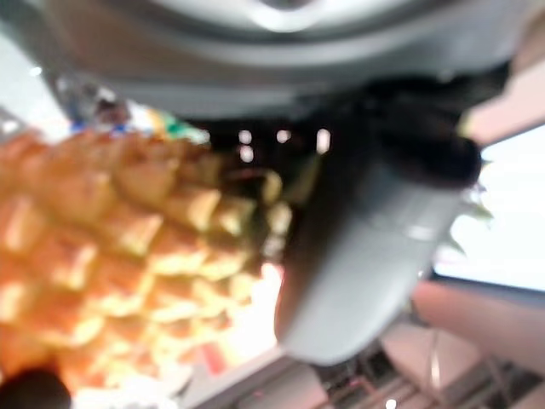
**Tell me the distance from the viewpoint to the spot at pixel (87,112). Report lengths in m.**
0.482 meters

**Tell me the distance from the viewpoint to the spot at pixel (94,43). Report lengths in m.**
0.047 meters

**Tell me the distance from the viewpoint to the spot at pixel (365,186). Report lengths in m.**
0.054 meters

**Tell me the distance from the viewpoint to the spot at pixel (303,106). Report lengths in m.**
0.063 meters

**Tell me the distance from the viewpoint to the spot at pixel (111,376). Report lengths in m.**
0.080 meters

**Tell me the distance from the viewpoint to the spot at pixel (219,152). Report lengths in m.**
0.084 meters

